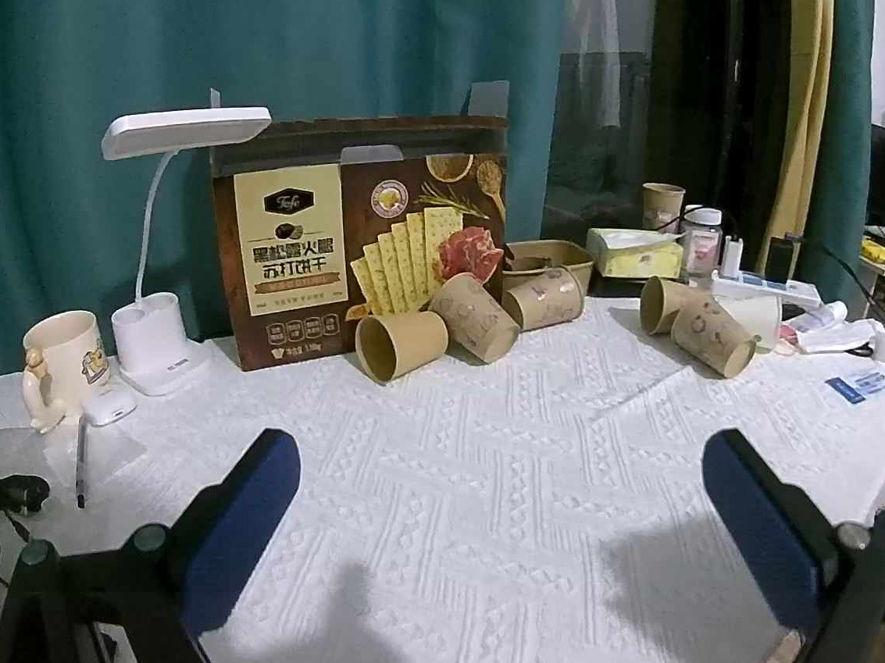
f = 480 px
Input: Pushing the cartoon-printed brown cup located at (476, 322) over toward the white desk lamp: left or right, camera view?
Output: Left.
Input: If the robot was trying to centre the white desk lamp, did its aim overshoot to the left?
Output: No.
